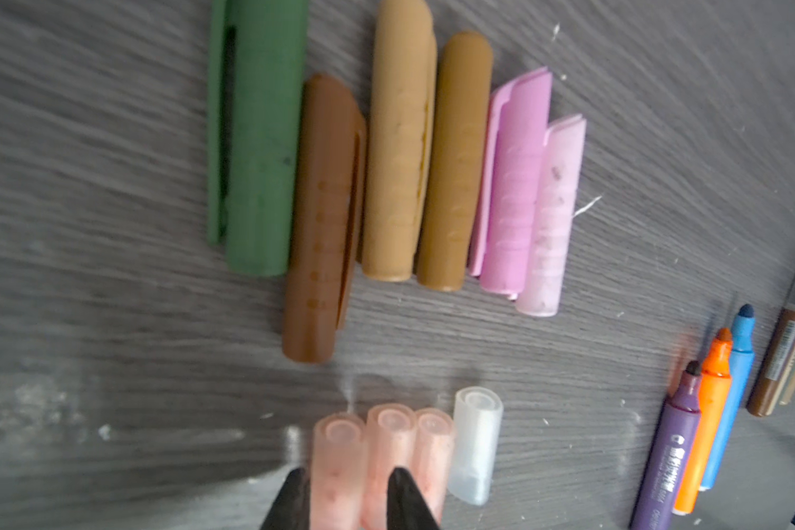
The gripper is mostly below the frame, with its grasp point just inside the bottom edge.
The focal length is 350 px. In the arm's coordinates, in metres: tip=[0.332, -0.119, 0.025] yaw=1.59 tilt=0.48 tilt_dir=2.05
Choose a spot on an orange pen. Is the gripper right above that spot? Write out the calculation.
Orange pen: at (714, 388)
Going straight down, the gripper lands at: (339, 487)
Gap right in the picture ≈ 0.240 m
Gap up in the picture ≈ -0.031 m (measured in the arm's xy plane; from this camera angle, the point appears above the landing spot)
Picture right, in the arm's axes = (cos(yaw), sin(yaw)) = (cos(1.59), sin(1.59)) = (-0.019, 1.000)
Picture up, in the arm's axes = (-sin(yaw), cos(yaw)) = (-1.000, -0.019)
Move = gap right × picture right + gap up × picture up = 0.240 × (-0.019, 1.000) + (-0.031) × (-1.000, -0.019) = (0.026, 0.241) m
New position = tip + move = (0.332, -0.119) + (0.026, 0.241) = (0.358, 0.122) m
Distance to move = √(0.026² + 0.241²) = 0.242 m
Lined up (within 0.02 m)? 0.242 ≥ 0.02, so no
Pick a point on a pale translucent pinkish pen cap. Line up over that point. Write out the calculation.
Pale translucent pinkish pen cap: at (566, 131)
Going straight down, the gripper lands at: (339, 487)
Gap right in the picture ≈ 0.073 m
Gap up in the picture ≈ 0.089 m
Picture right, in the arm's axes = (cos(yaw), sin(yaw)) = (cos(1.59), sin(1.59)) = (-0.019, 1.000)
Picture up, in the arm's axes = (-sin(yaw), cos(yaw)) = (-1.000, -0.019)
Move = gap right × picture right + gap up × picture up = 0.073 × (-0.019, 1.000) + 0.089 × (-1.000, -0.019) = (-0.090, 0.071) m
New position = tip + move = (0.332, -0.119) + (-0.090, 0.071) = (0.242, -0.048) m
Distance to move = √((-0.090)² + 0.071²) = 0.115 m
Lined up before moving (within 0.02 m)? 0.115 ≥ 0.02, so no
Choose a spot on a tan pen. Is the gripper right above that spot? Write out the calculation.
Tan pen: at (405, 38)
Going straight down, the gripper lands at: (339, 487)
Gap right in the picture ≈ 0.016 m
Gap up in the picture ≈ 0.103 m
Picture right, in the arm's axes = (cos(yaw), sin(yaw)) = (cos(1.59), sin(1.59)) = (-0.019, 1.000)
Picture up, in the arm's axes = (-sin(yaw), cos(yaw)) = (-1.000, -0.019)
Move = gap right × picture right + gap up × picture up = 0.016 × (-0.019, 1.000) + 0.103 × (-1.000, -0.019) = (-0.103, 0.014) m
New position = tip + move = (0.332, -0.119) + (-0.103, 0.014) = (0.229, -0.105) m
Distance to move = √((-0.103)² + 0.014²) = 0.104 m
Lined up (within 0.02 m)? 0.104 ≥ 0.02, so no
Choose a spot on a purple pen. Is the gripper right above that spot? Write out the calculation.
Purple pen: at (679, 418)
Going straight down, the gripper lands at: (339, 487)
Gap right in the picture ≈ 0.214 m
Gap up in the picture ≈ -0.044 m (measured in the arm's xy plane; from this camera angle, the point appears above the landing spot)
Picture right, in the arm's axes = (cos(yaw), sin(yaw)) = (cos(1.59), sin(1.59)) = (-0.019, 1.000)
Picture up, in the arm's axes = (-sin(yaw), cos(yaw)) = (-1.000, -0.019)
Move = gap right × picture right + gap up × picture up = 0.214 × (-0.019, 1.000) + (-0.044) × (-1.000, -0.019) = (0.040, 0.215) m
New position = tip + move = (0.332, -0.119) + (0.040, 0.215) = (0.372, 0.096) m
Distance to move = √(0.040² + 0.215²) = 0.219 m
Lined up (within 0.02 m)? 0.219 ≥ 0.02, so no
